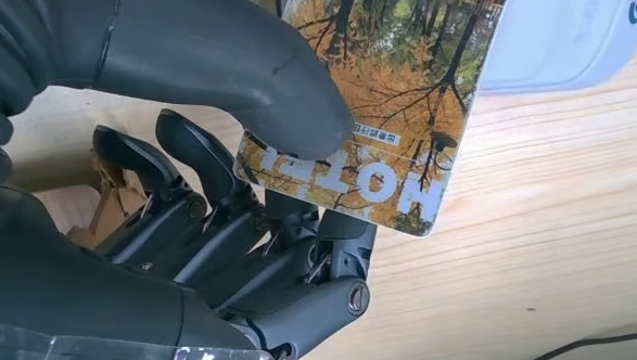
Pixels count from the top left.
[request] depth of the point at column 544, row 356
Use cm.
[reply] 34.5
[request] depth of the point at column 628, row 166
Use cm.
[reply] 23.4
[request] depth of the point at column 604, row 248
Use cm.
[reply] 27.4
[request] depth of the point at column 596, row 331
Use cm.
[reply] 33.1
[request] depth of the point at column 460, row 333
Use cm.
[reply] 31.8
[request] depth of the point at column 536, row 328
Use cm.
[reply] 32.2
